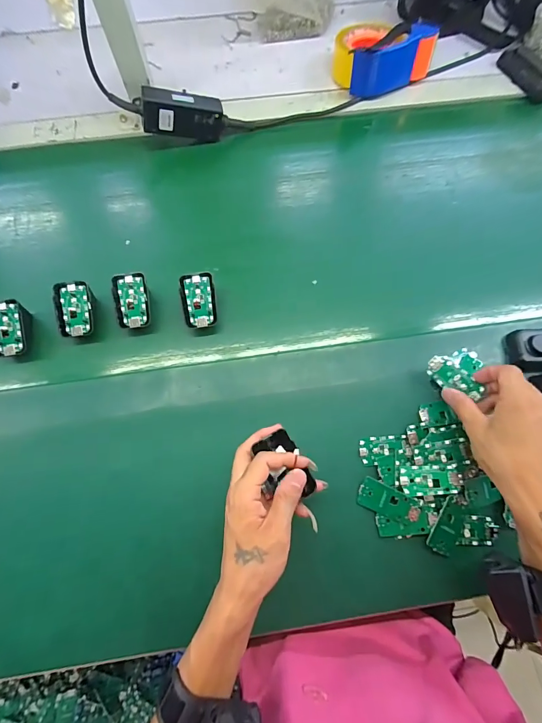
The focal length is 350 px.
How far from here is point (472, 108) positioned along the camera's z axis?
0.639m

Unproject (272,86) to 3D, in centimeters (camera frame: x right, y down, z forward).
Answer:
(0.3, -47.2, 59.7)

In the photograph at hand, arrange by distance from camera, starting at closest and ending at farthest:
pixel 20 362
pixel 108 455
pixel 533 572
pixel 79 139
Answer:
pixel 533 572 < pixel 108 455 < pixel 20 362 < pixel 79 139

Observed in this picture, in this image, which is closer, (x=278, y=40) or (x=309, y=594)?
(x=309, y=594)

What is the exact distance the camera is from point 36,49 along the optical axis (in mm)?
641

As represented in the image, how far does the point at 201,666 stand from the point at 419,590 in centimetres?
23.6

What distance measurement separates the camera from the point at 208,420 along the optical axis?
1.386 feet

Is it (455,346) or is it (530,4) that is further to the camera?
(530,4)

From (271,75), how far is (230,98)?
9.2 centimetres

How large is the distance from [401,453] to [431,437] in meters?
0.038

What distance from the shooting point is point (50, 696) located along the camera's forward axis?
1.968 ft

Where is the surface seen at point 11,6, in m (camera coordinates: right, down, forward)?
(-0.473, -0.647, 0.635)

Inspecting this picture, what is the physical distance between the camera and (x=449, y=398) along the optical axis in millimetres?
390

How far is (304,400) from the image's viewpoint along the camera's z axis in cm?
42.6

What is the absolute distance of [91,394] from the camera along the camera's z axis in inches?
16.95

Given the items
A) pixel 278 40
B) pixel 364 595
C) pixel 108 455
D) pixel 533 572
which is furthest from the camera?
pixel 278 40

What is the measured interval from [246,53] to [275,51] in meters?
0.052

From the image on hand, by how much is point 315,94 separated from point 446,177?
0.861ft

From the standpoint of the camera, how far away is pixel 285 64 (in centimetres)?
61.1

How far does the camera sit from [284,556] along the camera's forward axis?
295mm

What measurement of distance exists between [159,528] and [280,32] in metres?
0.842

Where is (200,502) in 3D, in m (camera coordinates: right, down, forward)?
(-0.081, 0.162, 0.399)

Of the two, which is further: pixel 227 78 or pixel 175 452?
pixel 227 78
